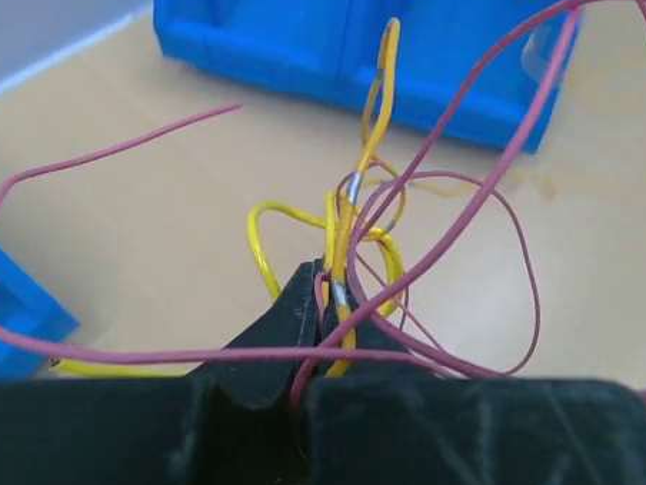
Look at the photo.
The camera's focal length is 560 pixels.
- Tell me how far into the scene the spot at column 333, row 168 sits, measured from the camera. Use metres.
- 0.428m.
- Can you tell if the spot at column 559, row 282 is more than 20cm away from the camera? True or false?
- True.
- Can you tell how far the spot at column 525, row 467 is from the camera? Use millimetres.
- 31mm.
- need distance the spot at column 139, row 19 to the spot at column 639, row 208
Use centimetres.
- 45.9cm.
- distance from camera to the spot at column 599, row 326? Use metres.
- 0.360m.
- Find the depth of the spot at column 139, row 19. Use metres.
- 0.516m.
